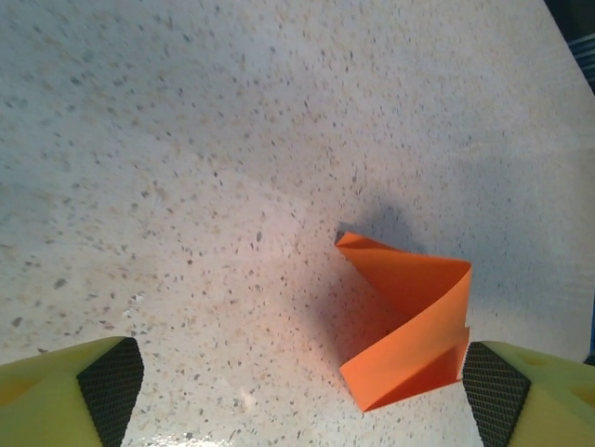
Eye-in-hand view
**Question:** Let me know the depth of point x=35, y=263. (in centimeters) No need to be exact. Reply in plain English.
**Answer:** Point x=35, y=263 appears at a camera distance of 14cm.

**Question:** From where the camera sits, does point x=376, y=388 lie nearer than point x=60, y=372? Reply YES or NO.
**Answer:** NO

**Question:** Can you tell if point x=229, y=314 is closer to the camera than point x=420, y=434? Reply YES or NO.
**Answer:** YES

**Question:** What is the true 3D distance from point x=288, y=370 to point x=60, y=372? (in centimeters) No need to be exact. Reply in plain English.
**Answer:** The distance separating point x=288, y=370 and point x=60, y=372 is roughly 16cm.

**Question:** Tell me the distance from the viewpoint to point x=288, y=370. (in centimeters) No need to be exact. Reply in plain English.
**Answer:** The camera's distance to point x=288, y=370 comes out to 21cm.

**Question:** From the camera's point of view, is point x=118, y=185 more than 30cm away? Reply YES or NO.
**Answer:** NO

**Question:** Taking depth into account, what's the distance between point x=118, y=185 and point x=420, y=434? (in centimeters) No need to be exact. Reply in plain English.
**Answer:** As the crow flies, point x=118, y=185 to point x=420, y=434 is 30cm.

